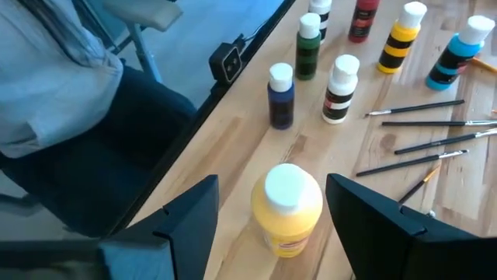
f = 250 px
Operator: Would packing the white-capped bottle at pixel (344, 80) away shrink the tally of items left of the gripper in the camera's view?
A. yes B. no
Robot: B
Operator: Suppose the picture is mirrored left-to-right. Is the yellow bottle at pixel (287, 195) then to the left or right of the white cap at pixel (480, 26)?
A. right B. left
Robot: A
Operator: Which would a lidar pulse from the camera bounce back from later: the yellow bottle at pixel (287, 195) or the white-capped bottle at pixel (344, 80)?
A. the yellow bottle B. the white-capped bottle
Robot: B
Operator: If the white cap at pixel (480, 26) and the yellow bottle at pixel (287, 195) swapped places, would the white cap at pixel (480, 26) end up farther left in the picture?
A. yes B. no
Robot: A
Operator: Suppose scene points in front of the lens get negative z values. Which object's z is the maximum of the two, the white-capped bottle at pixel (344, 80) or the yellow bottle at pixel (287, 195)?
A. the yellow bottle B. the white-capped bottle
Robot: A
